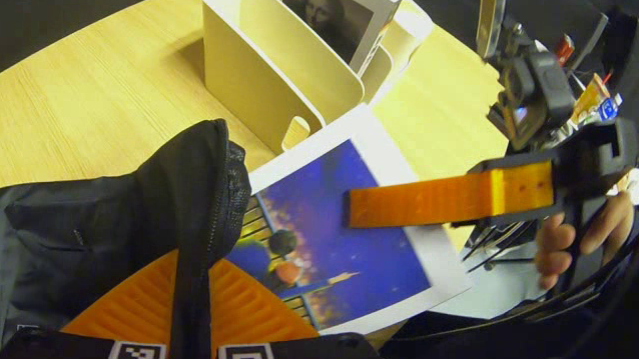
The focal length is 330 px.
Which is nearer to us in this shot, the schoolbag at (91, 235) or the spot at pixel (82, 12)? schoolbag at (91, 235)
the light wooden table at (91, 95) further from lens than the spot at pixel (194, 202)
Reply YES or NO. YES
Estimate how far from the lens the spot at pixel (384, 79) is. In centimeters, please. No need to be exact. 45
